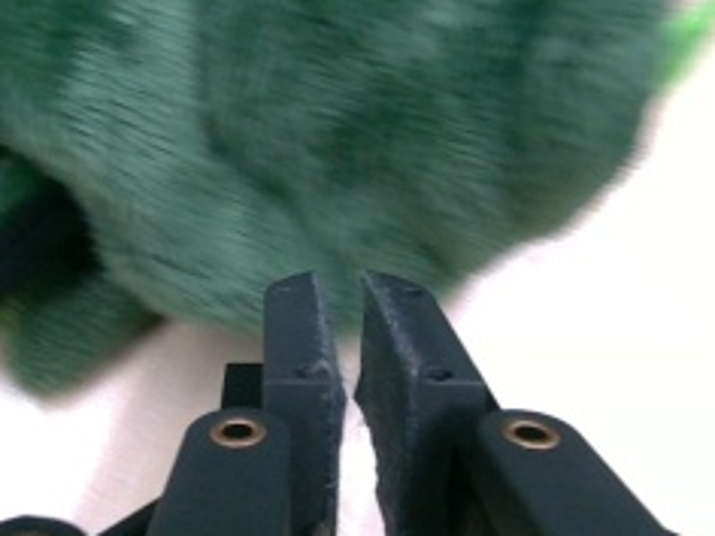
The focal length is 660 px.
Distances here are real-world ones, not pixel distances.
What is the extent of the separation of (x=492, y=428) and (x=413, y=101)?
64mm

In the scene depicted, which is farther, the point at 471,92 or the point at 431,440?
the point at 471,92

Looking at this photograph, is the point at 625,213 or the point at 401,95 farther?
the point at 625,213

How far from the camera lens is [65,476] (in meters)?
0.123

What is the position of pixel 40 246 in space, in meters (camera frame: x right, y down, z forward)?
(-0.063, -0.004, 0.124)

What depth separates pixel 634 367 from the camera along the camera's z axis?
163mm

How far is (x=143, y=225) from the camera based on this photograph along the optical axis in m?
0.114

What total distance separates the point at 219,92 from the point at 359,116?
0.083 ft

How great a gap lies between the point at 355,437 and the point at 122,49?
84 mm

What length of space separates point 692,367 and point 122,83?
144 millimetres

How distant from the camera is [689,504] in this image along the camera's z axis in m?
0.151

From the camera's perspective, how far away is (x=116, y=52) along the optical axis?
0.363 feet

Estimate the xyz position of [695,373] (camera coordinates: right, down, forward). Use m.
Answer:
(0.080, 0.026, 0.166)

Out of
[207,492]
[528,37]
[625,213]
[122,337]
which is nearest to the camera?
[207,492]

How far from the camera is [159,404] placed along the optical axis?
0.436ft

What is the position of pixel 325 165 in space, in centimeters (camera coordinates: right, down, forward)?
(-0.6, -1.9, 12.1)

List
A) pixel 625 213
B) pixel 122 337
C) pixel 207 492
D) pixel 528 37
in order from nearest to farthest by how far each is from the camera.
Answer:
1. pixel 207 492
2. pixel 528 37
3. pixel 122 337
4. pixel 625 213

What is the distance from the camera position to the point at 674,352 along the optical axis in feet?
0.548

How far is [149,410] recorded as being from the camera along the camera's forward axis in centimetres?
13.2

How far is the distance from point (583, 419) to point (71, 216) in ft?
0.391

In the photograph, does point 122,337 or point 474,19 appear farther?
point 122,337

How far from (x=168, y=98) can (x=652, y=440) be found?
0.422 feet

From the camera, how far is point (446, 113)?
116mm
